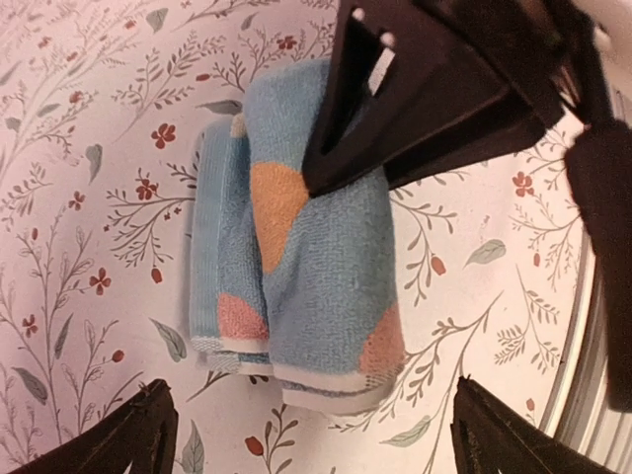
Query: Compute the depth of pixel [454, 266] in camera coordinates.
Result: The camera is 17.1cm from pixel [454, 266].
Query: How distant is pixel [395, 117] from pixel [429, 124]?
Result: approx 0.9cm
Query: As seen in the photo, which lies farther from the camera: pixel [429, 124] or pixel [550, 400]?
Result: The farther one is pixel [550, 400].
